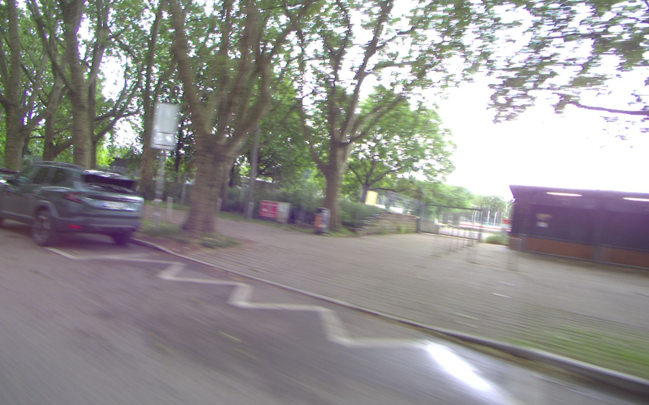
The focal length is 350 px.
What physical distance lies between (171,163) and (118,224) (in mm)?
32438

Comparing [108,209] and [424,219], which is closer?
[108,209]

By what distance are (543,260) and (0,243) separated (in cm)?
1792

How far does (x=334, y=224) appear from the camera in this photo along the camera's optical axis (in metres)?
15.5

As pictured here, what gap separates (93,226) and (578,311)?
374 inches

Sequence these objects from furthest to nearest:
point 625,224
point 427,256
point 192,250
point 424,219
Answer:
point 424,219
point 625,224
point 427,256
point 192,250

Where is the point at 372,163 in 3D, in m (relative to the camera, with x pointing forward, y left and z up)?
(31.21, -4.29, 3.31)

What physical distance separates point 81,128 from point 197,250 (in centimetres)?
853

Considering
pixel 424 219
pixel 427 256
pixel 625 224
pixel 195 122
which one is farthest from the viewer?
pixel 424 219

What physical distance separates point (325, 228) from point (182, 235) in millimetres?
6261

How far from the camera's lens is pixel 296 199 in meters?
17.9

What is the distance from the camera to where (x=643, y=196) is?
14.9m

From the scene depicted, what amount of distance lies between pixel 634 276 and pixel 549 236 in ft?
18.4

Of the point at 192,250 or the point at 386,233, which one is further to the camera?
the point at 386,233

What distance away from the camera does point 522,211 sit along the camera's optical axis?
19.1m

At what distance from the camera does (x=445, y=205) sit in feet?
90.1

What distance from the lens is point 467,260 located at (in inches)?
478

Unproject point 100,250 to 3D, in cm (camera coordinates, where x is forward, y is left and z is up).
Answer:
(744, 483, -100)

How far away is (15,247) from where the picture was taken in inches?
258

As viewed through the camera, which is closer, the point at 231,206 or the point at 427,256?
the point at 427,256

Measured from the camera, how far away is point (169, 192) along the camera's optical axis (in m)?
23.6

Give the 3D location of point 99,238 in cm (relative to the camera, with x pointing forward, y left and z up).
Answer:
(888, 580, -91)

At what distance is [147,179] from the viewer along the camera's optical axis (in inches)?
909
